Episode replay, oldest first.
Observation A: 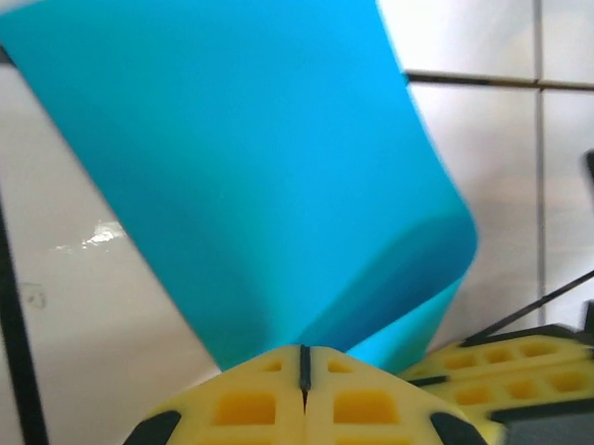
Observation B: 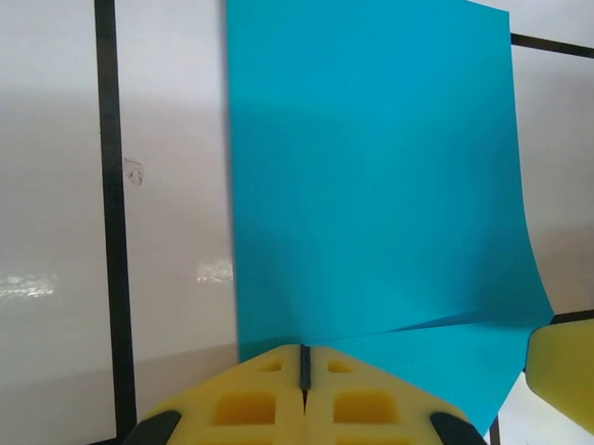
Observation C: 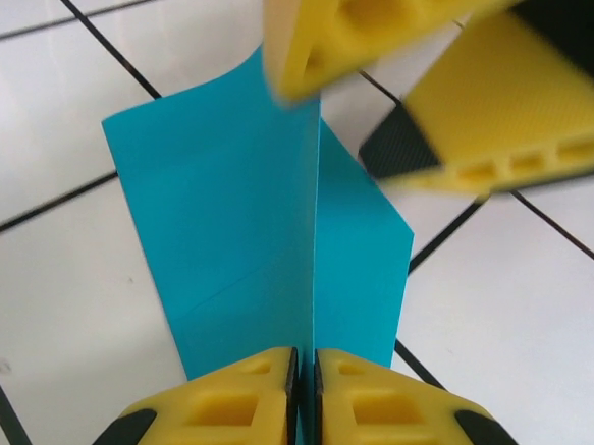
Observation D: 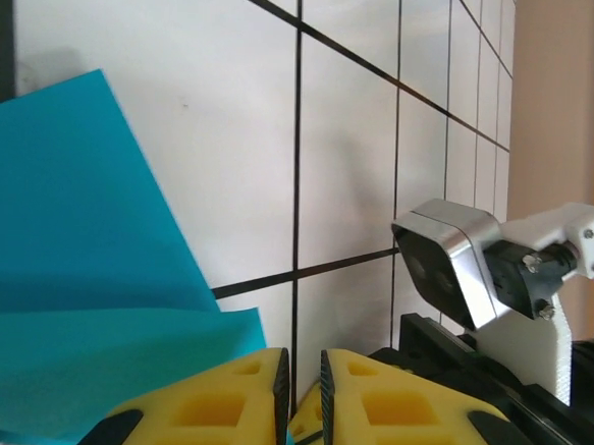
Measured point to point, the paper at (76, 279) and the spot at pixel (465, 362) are 5.9 inches apart.
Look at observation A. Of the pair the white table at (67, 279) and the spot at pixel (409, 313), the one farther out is the spot at pixel (409, 313).
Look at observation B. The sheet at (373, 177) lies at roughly 4.3 inches from the camera.
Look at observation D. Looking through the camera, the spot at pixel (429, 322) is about 7.9 inches away.
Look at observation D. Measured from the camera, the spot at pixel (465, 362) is 6.6 inches away.
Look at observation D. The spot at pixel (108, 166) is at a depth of 3.9 inches.
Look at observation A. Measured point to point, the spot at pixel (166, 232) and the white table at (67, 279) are 0.8 inches apart.
